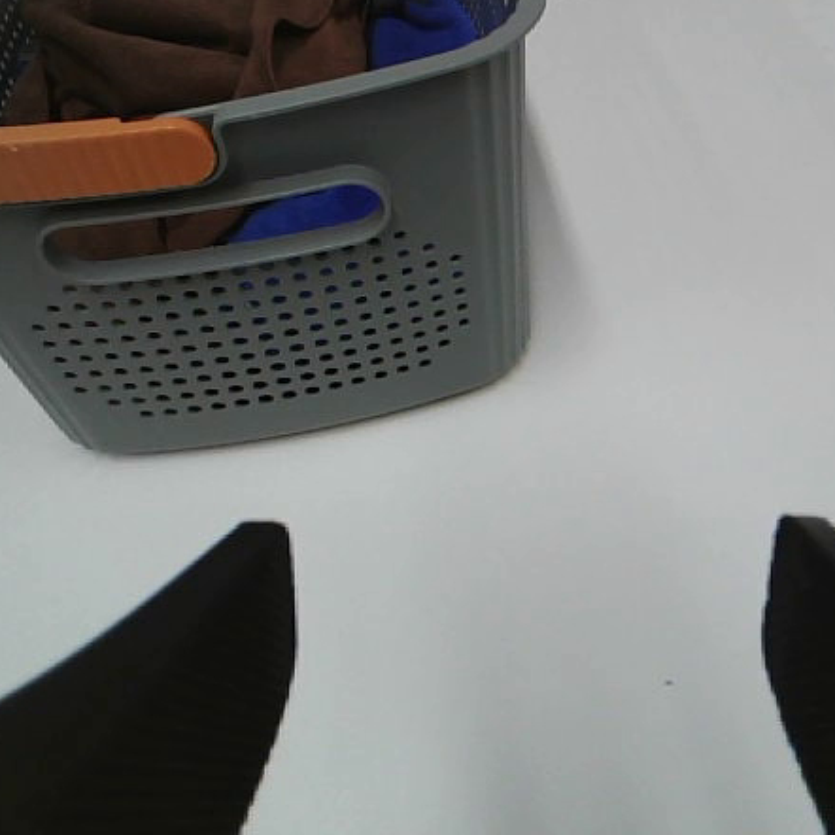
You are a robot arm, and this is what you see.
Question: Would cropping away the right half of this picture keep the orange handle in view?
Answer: Yes

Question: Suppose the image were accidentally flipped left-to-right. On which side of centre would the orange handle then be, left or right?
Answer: Right

